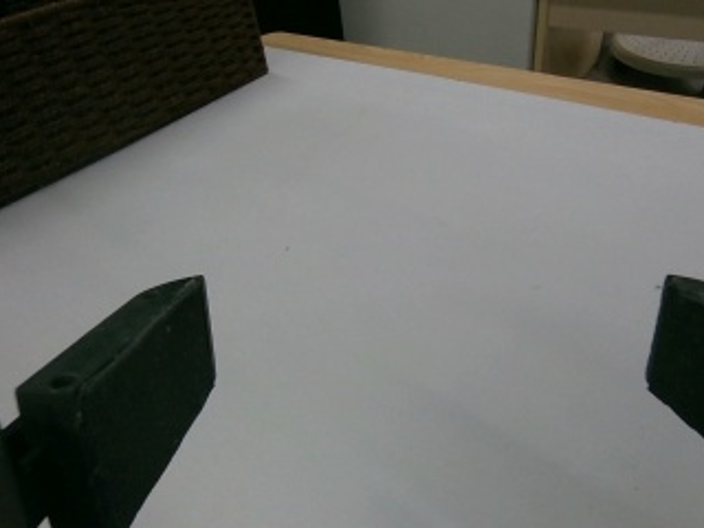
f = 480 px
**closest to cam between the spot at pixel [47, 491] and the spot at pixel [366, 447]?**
the spot at pixel [47, 491]

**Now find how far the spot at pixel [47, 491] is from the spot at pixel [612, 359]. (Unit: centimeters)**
about 22.2cm

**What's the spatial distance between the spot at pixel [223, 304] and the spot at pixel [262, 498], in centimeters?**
about 12.2cm

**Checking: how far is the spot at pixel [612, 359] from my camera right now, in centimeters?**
about 21.5cm

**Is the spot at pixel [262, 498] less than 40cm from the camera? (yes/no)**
yes

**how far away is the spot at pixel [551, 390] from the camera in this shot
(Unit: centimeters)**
about 21.0cm

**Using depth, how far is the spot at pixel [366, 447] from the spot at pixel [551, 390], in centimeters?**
about 8.6cm

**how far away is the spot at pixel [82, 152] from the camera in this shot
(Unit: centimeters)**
about 44.1cm

